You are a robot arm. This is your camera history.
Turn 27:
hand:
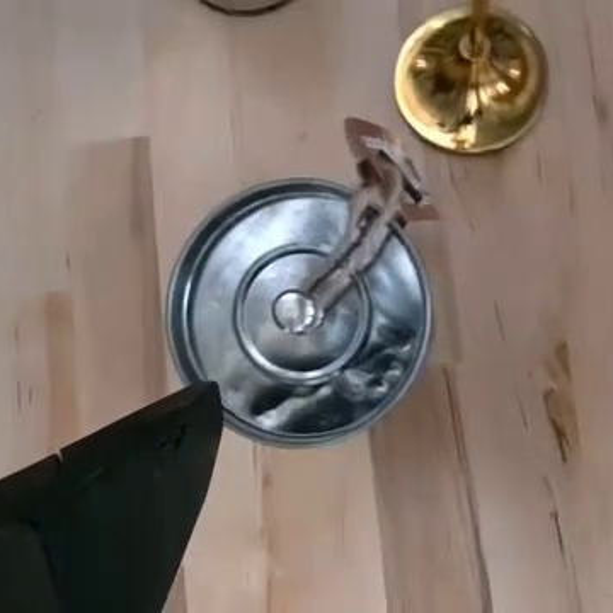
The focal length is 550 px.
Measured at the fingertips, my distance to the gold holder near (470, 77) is 0.174 m.
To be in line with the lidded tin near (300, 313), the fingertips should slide 0.033 m to the left.
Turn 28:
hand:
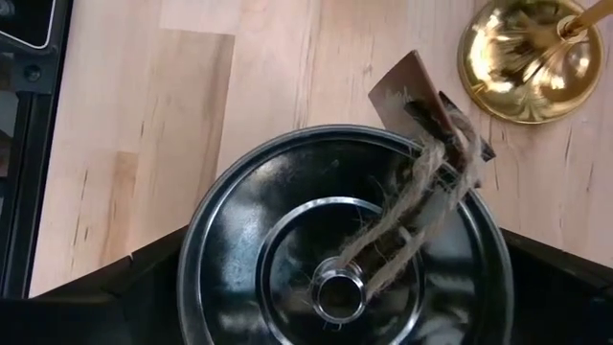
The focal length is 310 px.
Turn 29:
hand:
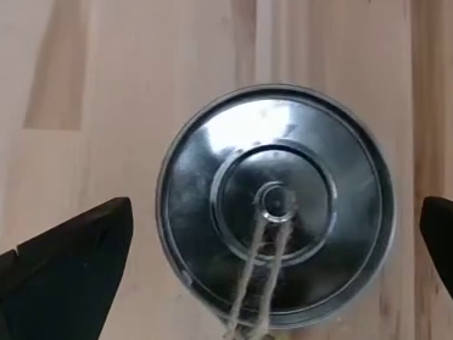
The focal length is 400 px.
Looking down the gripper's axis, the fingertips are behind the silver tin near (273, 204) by 0.017 m.
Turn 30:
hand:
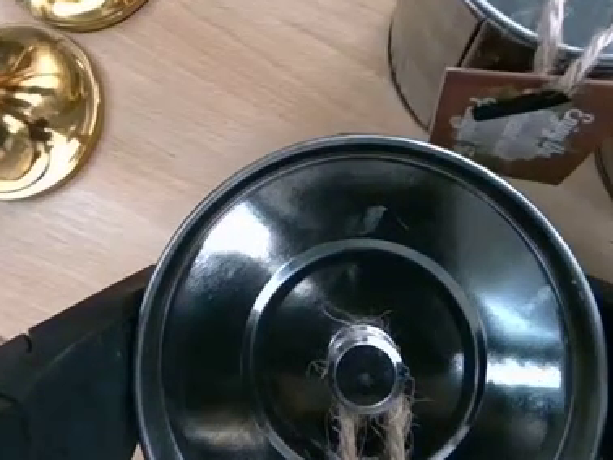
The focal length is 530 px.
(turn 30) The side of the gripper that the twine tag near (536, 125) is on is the right.
